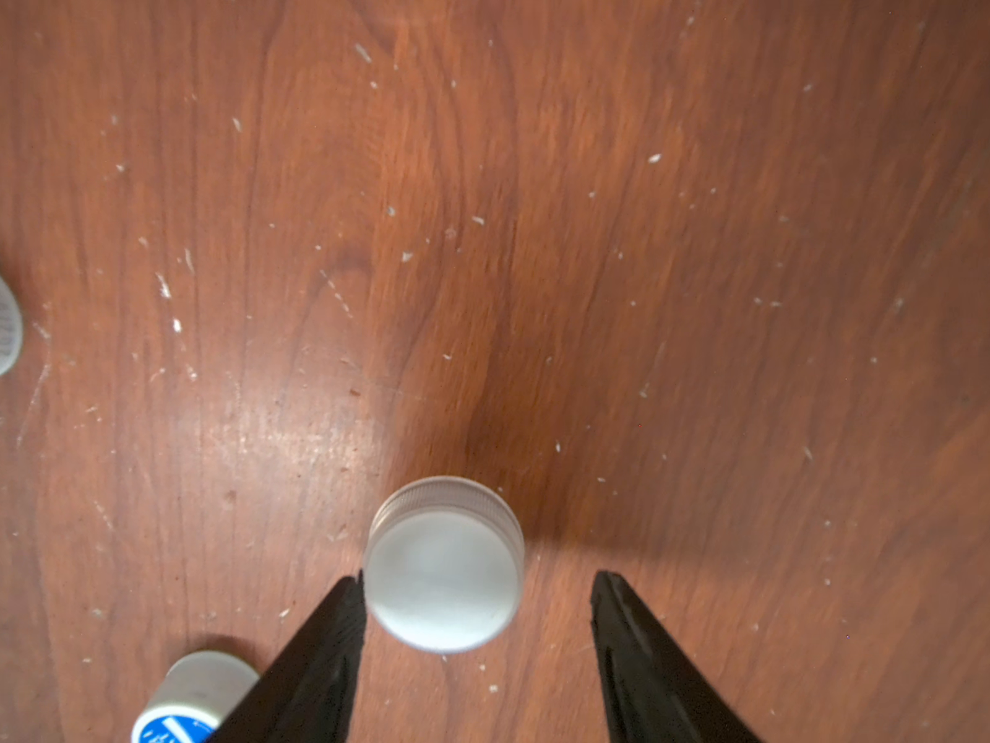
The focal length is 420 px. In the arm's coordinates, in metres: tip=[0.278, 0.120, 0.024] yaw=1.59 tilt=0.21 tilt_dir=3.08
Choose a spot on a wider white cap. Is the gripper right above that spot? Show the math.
Wider white cap: at (444, 565)
Spot straight below the gripper: (484, 602)
Gap right in the image ≈ -0.009 m
Gap up in the image ≈ 0.010 m
Image right, in the arm's axes = (cos(yaw), sin(yaw)) = (cos(1.59), sin(1.59)) = (-0.019, 1.000)
Image up, in the arm's axes = (-sin(yaw), cos(yaw)) = (-1.000, -0.019)
Move = gap right * image right + gap up * image up = -0.009 * (-0.019, 1.000) + 0.010 * (-1.000, -0.019) = (-0.010, -0.009) m
New position = tip + move = (0.278, 0.120) + (-0.010, -0.009) = (0.268, 0.111) m
Length of the move = sqrt((-0.010)^2 + (-0.009)^2) = 0.013 m
Lined up (within 0.02 m)? 0.013 < 0.02, so yes
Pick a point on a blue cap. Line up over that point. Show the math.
Blue cap: at (193, 695)
Spot straight below the gripper: (484, 602)
Gap right in the image ≈ -0.078 m
Gap up in the image ≈ -0.037 m
Image right, in the arm's axes = (cos(yaw), sin(yaw)) = (cos(1.59), sin(1.59)) = (-0.019, 1.000)
Image up, in the arm's axes = (-sin(yaw), cos(yaw)) = (-1.000, -0.019)
Move = gap right * image right + gap up * image up = -0.078 * (-0.019, 1.000) + (-0.037) * (-1.000, -0.019) = (0.038, -0.077) m
New position = tip + move = (0.278, 0.120) + (0.038, -0.077) = (0.316, 0.043) m
Length of the move = sqrt(0.038^2 + (-0.077)^2) = 0.086 m
Lined up before moving (within 0.02 m)? 0.086 >= 0.02, so no
